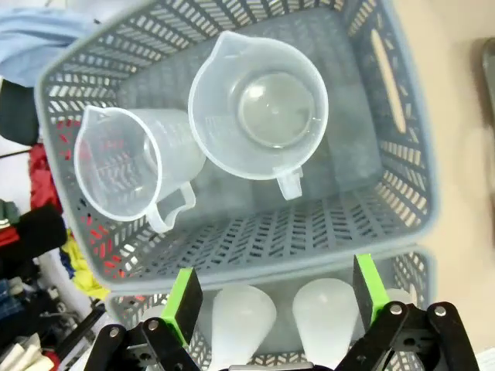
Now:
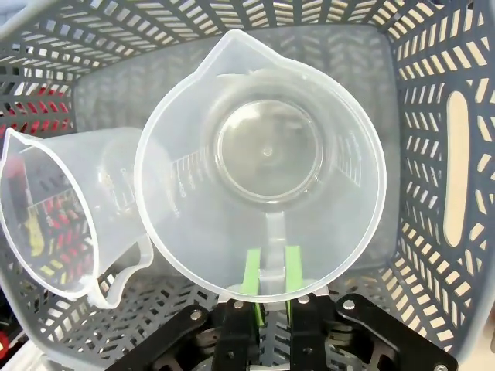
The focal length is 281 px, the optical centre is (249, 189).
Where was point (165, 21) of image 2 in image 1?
[182, 30]
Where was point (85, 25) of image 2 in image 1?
[131, 38]
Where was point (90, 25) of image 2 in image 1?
[134, 38]
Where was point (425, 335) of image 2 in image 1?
[408, 211]
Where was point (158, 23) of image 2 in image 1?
[177, 32]
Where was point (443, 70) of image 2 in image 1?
[364, 20]
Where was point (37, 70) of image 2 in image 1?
[91, 77]
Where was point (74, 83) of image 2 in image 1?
[117, 88]
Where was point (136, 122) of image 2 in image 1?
[171, 105]
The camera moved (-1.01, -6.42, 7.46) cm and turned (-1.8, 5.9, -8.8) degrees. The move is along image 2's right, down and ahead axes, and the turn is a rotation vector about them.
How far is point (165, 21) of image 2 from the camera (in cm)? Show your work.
Same point in image 1: (182, 30)
Lens distortion: too large to triangulate
Estimated depth ≈ 15.0 cm
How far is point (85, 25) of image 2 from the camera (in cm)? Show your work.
Same point in image 1: (131, 38)
Lens distortion: too large to triangulate
Estimated depth ≈ 12.3 cm
